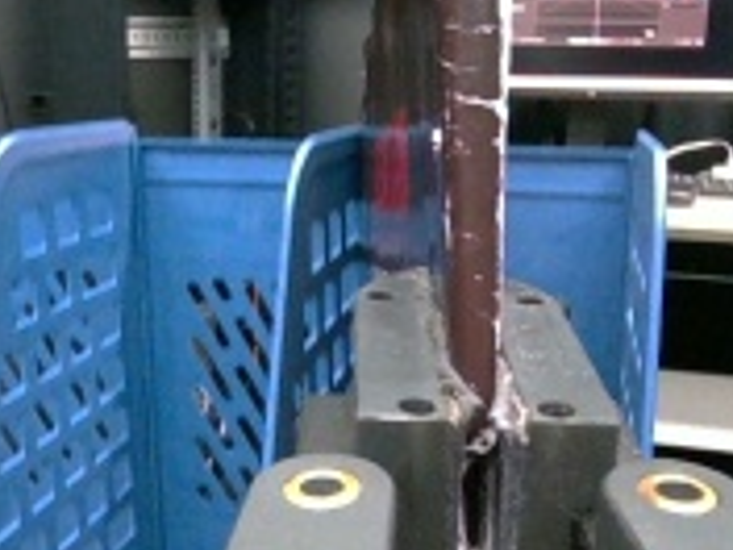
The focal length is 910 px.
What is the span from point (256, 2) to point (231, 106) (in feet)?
0.72

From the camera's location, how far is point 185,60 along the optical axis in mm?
1928

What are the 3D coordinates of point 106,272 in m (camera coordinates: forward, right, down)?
(0.294, -0.084, 0.000)

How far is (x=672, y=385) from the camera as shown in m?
1.77

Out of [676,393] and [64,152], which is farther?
[676,393]

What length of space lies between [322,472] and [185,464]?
0.27 m

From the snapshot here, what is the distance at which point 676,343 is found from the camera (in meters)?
1.83

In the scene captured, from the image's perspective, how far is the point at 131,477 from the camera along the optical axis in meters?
0.32

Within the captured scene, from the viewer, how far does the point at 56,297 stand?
0.897ft

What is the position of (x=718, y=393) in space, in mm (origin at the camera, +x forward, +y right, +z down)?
(1735, 681, 230)

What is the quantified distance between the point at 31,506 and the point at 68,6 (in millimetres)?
1279

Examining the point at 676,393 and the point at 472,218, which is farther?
the point at 676,393

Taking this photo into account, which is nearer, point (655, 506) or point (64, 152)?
point (655, 506)

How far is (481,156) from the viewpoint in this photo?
0.271ft

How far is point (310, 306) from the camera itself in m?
0.23

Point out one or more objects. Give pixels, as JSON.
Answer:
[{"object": "book", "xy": [451, 89]}]

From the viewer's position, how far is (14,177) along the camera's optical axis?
0.24 m

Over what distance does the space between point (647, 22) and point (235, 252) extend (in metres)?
1.45
